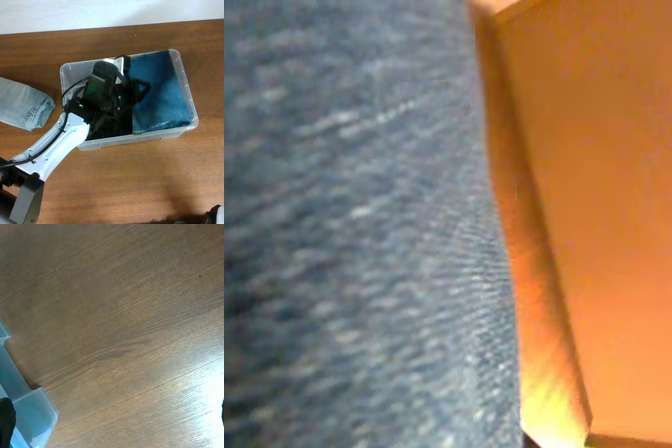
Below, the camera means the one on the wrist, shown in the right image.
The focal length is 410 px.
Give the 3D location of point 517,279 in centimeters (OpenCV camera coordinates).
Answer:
(10.1, 8.3, 62.3)

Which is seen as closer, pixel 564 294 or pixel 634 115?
pixel 634 115

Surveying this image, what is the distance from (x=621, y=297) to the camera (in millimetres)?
729

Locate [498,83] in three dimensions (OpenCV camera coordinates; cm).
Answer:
(8.8, -25.0, 73.7)

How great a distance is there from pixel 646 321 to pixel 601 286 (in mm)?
86

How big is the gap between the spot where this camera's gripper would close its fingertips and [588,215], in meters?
0.695

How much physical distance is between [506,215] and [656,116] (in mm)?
282

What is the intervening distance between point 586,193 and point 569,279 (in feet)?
0.519

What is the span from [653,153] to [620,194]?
0.080 m

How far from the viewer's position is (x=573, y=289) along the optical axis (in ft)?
2.511

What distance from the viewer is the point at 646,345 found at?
71.9cm

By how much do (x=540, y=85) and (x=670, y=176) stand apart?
0.262m

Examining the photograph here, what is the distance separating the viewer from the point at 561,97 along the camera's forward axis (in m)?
0.737

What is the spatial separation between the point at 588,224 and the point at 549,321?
183mm

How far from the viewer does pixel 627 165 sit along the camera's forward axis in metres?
0.701

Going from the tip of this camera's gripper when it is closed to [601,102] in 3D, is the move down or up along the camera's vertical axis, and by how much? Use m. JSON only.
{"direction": "up", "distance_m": 0.236}

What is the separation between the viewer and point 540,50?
746 mm

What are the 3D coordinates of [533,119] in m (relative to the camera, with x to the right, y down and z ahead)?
(0.153, -0.192, 0.765)

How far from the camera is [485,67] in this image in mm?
696

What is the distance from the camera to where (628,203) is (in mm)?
707

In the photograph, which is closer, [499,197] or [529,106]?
[499,197]

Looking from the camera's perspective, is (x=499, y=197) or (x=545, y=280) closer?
(x=499, y=197)

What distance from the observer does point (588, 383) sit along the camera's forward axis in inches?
30.42

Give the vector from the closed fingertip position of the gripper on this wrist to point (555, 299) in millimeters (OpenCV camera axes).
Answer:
(201, 100, 649)
